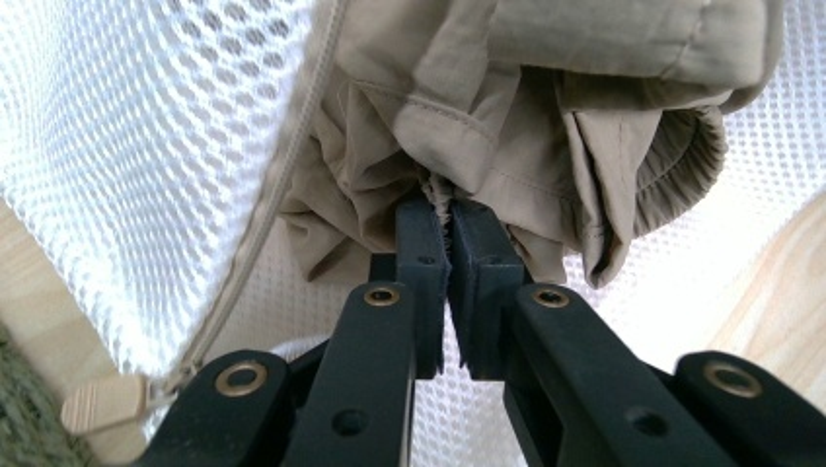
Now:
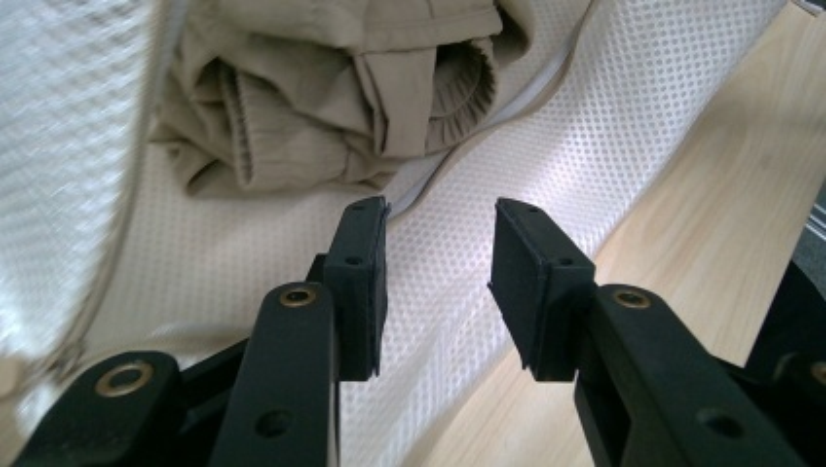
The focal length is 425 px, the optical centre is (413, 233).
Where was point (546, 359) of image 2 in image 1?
on the gripper
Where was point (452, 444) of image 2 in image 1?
out of view
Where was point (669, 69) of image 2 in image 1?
out of view
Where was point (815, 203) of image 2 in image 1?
out of view
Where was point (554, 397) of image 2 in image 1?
hidden
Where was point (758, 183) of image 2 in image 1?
out of view
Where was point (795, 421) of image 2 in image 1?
on the gripper
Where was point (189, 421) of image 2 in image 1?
on the gripper
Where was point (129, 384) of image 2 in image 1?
on the gripper
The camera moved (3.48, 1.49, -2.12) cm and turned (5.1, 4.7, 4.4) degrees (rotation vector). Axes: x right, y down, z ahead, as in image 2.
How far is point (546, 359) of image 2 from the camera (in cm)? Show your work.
In image 1: it moves with the camera, so can't triangulate
Depth by eye ≈ 8.3 cm
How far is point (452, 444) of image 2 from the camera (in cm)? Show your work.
In image 1: out of view, so can't triangulate
Depth by eye ≈ 16.3 cm
